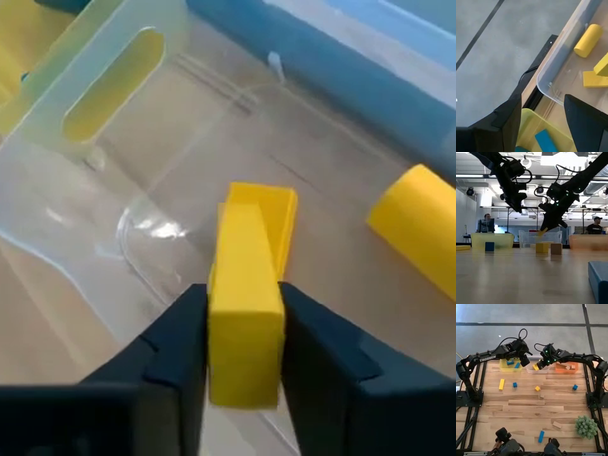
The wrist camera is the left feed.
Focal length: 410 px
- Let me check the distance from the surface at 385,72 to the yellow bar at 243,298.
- 13.7 centimeters
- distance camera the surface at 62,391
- 3.5 centimeters
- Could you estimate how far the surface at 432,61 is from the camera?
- 18.2 centimeters
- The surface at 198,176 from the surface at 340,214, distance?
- 7.5 centimeters
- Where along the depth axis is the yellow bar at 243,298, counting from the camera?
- 8.9 centimeters
